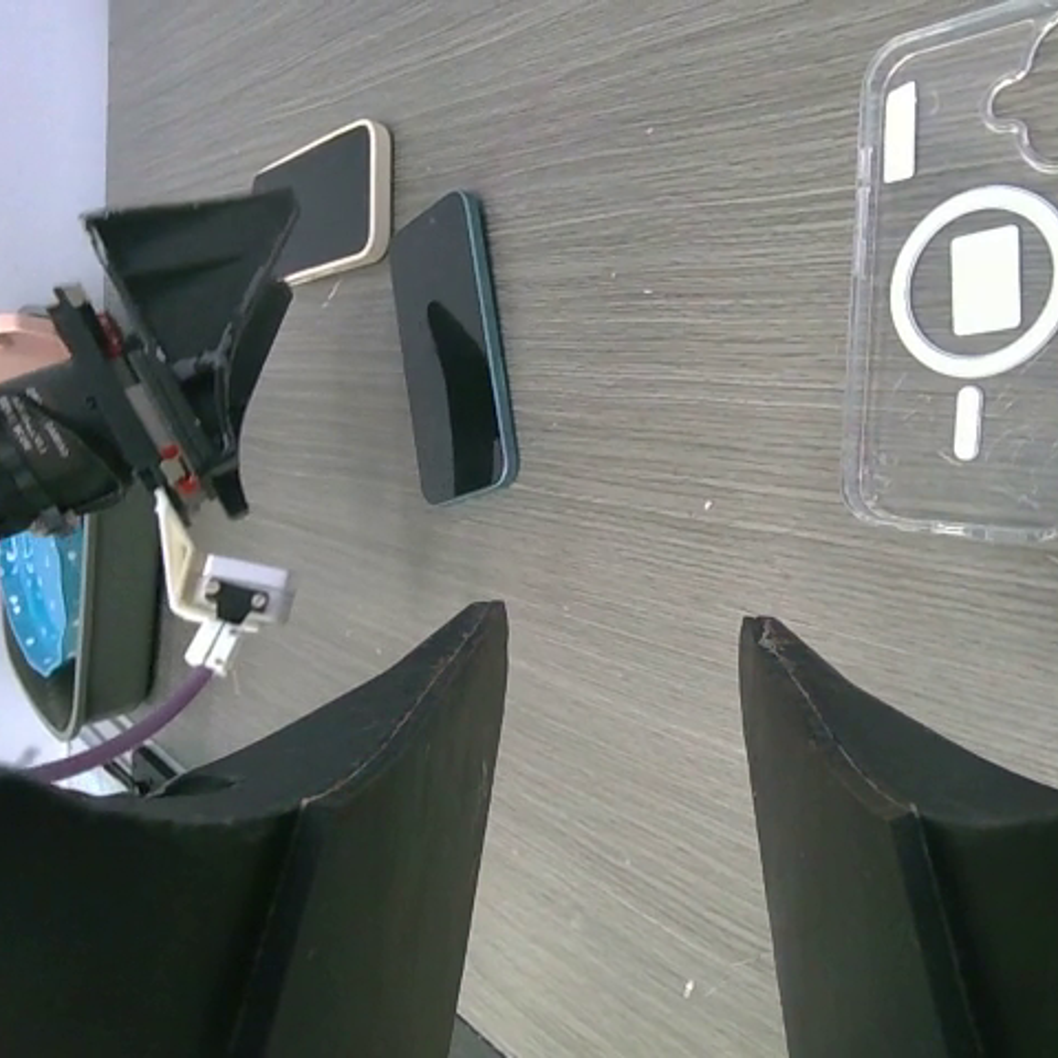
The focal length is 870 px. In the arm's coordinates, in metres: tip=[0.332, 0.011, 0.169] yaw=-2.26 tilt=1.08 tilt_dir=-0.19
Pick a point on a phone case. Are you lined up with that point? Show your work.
Phone case: at (988, 236)
Where the gripper would land if it went straight down: (963, 593)
Gap right in the picture ≈ 0.010 m
Gap up in the picture ≈ 0.107 m
Picture right, in the arm's axes = (cos(yaw), sin(yaw)) = (cos(-2.26), sin(-2.26)) = (-0.636, -0.772)
Picture up, in the arm's axes = (-sin(yaw), cos(yaw)) = (0.772, -0.636)
Move = gap right · picture right + gap up · picture up = 0.010 · (-0.636, -0.772) + 0.107 · (0.772, -0.636) = (0.076, -0.076) m
Target = tip + move = (0.332, 0.011) + (0.076, -0.076) = (0.408, -0.065) m
Distance to move = √(0.076² + (-0.076)²) = 0.107 m
Lined up (within 0.02 m)? 0.107 ≥ 0.02, so no
